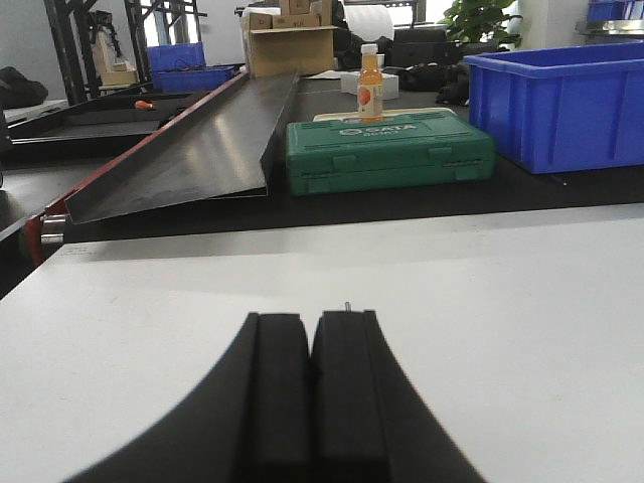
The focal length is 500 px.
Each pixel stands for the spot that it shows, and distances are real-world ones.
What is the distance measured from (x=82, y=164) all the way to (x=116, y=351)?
1.290 meters

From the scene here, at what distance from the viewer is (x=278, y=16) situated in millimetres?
2769

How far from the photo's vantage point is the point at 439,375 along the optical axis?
0.445m

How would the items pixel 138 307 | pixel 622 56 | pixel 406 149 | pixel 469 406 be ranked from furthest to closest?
pixel 622 56, pixel 406 149, pixel 138 307, pixel 469 406

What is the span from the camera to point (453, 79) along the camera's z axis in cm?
164.8

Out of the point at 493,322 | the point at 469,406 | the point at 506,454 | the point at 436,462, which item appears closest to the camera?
the point at 436,462

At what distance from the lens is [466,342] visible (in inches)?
19.21

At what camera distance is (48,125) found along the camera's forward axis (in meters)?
2.374

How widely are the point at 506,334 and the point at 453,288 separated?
10.3 cm

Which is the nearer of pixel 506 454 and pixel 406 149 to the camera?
pixel 506 454

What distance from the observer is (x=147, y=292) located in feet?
2.092

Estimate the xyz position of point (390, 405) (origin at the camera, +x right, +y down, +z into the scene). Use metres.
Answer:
(0.013, 0.031, 0.084)

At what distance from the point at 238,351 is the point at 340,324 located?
2.2cm

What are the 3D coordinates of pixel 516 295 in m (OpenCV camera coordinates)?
(0.232, 0.086, 0.564)

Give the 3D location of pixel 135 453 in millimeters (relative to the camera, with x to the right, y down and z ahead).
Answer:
(-24, 33, 70)

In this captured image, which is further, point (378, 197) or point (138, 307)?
point (378, 197)

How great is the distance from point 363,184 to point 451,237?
7.00 inches

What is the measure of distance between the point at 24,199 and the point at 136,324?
950 millimetres

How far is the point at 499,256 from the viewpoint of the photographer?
65.9 cm

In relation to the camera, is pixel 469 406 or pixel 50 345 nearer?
pixel 469 406

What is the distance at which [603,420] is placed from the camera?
0.383 metres

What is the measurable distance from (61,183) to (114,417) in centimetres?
117.2

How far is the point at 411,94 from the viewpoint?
1.832m
